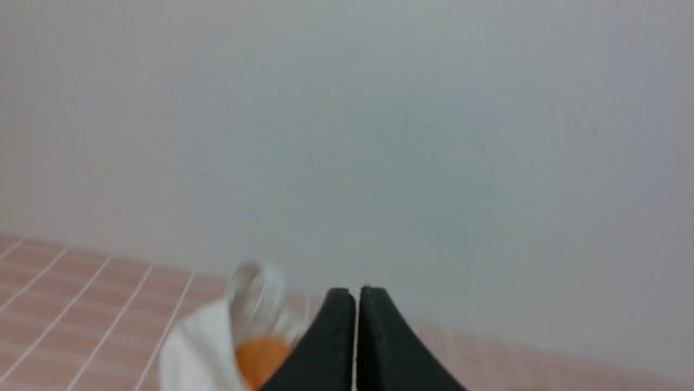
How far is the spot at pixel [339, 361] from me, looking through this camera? Somewhere near 8.2 cm.
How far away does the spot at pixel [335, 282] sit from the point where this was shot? Roughly 59.0 cm from the viewpoint.
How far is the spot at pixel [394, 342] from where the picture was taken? That's 8.8 cm.
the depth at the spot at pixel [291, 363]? Close to 8.2 cm.
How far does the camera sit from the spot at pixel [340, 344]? It's roughly 8.8 cm from the lens.
